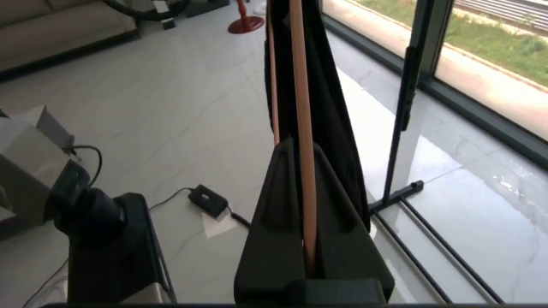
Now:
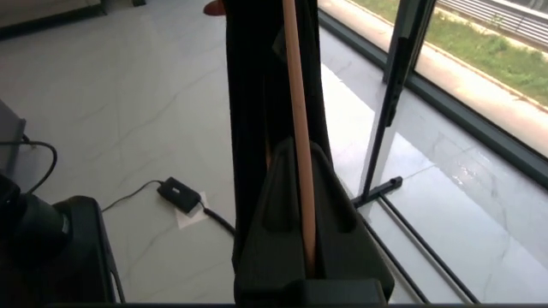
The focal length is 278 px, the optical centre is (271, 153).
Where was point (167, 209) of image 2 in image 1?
[196, 214]
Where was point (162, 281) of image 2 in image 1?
[194, 280]
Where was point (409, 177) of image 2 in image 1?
[431, 181]
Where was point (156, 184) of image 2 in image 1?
[187, 191]
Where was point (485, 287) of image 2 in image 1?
[512, 290]
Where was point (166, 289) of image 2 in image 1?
[198, 287]
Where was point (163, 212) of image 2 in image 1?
[193, 217]
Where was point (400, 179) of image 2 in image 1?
[421, 183]
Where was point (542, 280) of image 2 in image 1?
out of view
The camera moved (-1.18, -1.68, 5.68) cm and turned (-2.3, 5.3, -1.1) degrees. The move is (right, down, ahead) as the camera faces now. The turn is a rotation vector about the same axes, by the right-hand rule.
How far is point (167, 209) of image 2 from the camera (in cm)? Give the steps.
Same point in image 1: (196, 214)
Lens distortion: small
Without the rotation = (196, 214) rotated by (2.3, -5.3, 1.1) degrees = (167, 202)
Parallax in y = 202 - 209 = -7 px, too small to triangulate
Estimated depth ≈ 99.6 cm
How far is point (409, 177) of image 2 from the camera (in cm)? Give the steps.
Same point in image 1: (431, 181)
Lens distortion: small
Without the rotation = (431, 181) rotated by (2.3, -5.3, 1.1) degrees = (398, 171)
Parallax in x = 398 - 409 = -11 px
Pixels from centre = 398 - 271 = 127 px
Depth = (focal length * move right - pixels from centre * move ahead) / parallax = (278 * (-1.18) - 127 * 5.68) / (-11) = (-328.04 - 721.36) / (-11) = -1049.4 / (-11) = 95.4 cm
